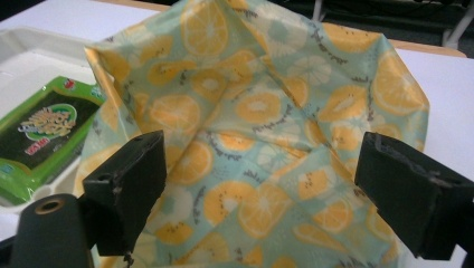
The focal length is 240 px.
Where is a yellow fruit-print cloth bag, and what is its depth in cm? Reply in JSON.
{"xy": [264, 86], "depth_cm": 26.4}
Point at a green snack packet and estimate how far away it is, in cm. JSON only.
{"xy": [45, 126], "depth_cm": 25.5}
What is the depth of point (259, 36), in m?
0.195
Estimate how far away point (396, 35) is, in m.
1.710
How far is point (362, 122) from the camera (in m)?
0.191
